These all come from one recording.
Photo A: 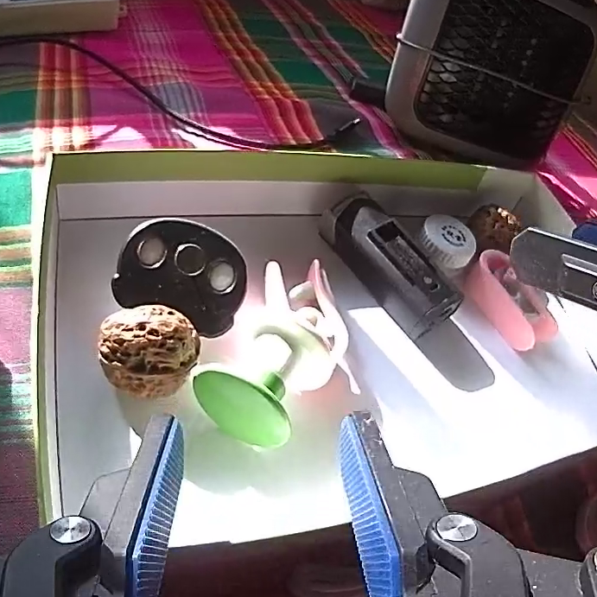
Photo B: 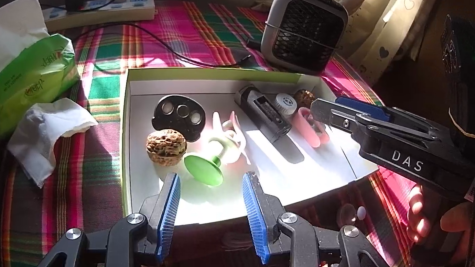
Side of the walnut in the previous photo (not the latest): left.
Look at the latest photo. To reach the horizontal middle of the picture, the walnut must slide right.
